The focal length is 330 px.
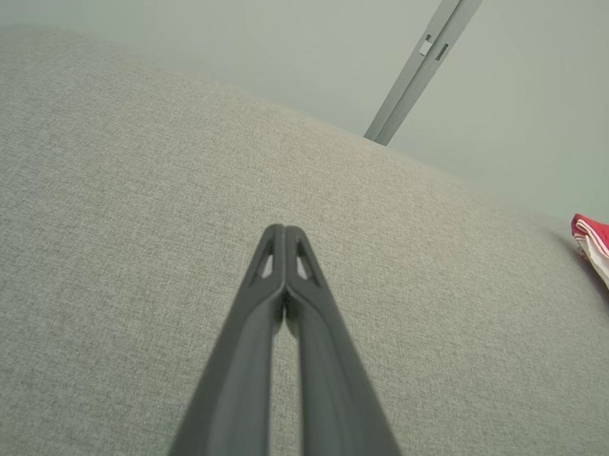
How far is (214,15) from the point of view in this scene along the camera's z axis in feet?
1.903

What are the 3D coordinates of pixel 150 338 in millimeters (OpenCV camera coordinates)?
(-76, 55, 159)

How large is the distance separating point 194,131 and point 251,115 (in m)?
0.093

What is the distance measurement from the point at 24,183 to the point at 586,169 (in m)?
1.106

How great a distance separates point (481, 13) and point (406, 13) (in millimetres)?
147

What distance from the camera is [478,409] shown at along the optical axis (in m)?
0.214

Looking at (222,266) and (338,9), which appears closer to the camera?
(222,266)

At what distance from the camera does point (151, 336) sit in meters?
0.160

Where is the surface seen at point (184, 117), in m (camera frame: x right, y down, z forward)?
(-0.112, -0.103, 0.299)

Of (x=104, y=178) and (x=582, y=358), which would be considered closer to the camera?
(x=104, y=178)

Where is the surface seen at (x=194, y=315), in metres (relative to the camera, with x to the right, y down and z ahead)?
(-0.059, 0.048, 0.176)

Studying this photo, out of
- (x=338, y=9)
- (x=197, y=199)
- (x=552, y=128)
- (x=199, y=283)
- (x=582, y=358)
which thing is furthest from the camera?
(x=552, y=128)

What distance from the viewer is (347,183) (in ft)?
1.083

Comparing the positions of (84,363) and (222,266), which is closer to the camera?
(84,363)

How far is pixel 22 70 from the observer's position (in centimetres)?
25.5

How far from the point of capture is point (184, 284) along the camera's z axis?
18.5cm

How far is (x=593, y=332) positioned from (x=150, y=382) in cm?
38.3

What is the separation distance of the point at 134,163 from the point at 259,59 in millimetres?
502

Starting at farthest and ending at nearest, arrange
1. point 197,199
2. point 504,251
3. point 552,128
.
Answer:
point 552,128, point 504,251, point 197,199

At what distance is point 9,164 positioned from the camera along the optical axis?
0.185 meters

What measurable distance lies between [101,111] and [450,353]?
0.323m

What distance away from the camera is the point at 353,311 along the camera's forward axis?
222 millimetres

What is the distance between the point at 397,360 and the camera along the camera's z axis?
211 millimetres
